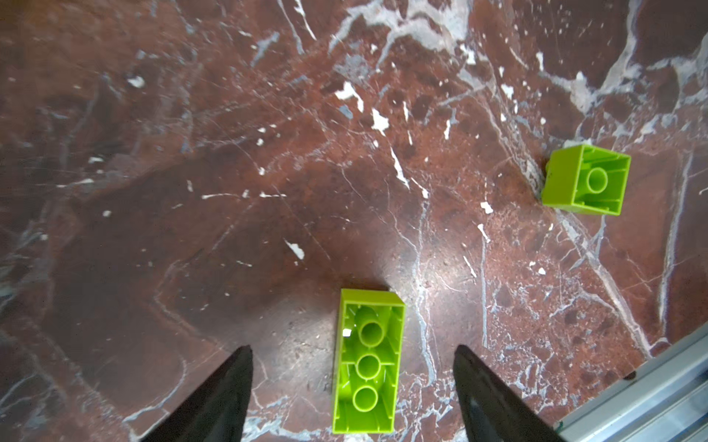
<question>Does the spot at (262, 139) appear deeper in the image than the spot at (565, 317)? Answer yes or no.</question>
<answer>No</answer>
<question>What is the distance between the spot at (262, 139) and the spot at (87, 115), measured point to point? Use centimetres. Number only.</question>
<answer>8</answer>
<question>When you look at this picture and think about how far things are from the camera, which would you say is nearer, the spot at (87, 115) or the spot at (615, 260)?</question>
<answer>spot at (87, 115)</answer>
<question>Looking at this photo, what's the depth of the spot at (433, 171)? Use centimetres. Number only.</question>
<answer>15</answer>
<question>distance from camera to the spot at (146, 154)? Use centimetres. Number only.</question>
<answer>13</answer>
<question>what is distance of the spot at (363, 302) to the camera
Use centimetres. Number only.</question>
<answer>12</answer>
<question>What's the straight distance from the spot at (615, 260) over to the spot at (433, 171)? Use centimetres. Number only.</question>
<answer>14</answer>
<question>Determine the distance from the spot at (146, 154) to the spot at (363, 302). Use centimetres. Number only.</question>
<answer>13</answer>
